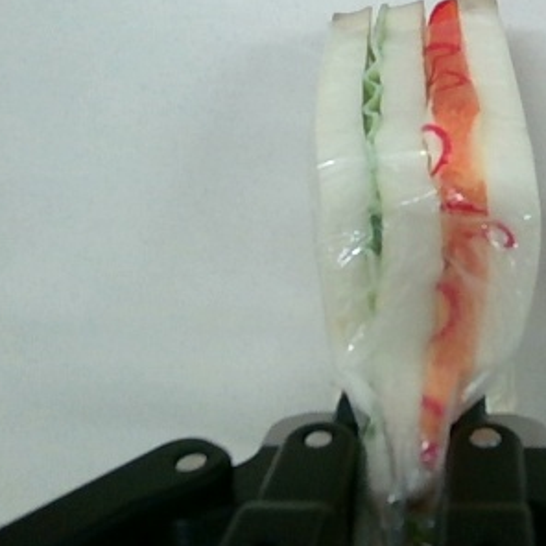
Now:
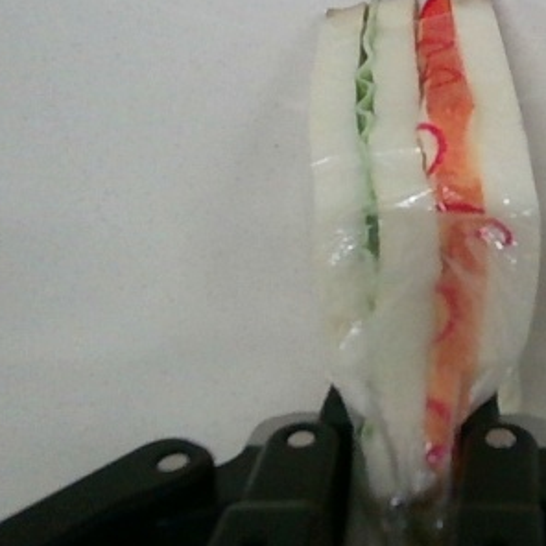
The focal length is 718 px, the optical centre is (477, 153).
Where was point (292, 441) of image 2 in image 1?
on the gripper
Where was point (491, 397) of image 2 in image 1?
on the gripper
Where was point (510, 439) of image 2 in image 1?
on the gripper
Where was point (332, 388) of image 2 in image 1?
on the gripper
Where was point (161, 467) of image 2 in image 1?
on the gripper
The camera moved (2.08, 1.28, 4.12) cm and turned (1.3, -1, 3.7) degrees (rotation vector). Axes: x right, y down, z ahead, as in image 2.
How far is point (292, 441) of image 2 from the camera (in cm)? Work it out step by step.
Same point in image 1: it moves with the camera, so can't triangulate
Estimated depth ≈ 11.6 cm
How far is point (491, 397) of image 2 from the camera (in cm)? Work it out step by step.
Same point in image 1: it moves with the camera, so can't triangulate
Estimated depth ≈ 13.2 cm
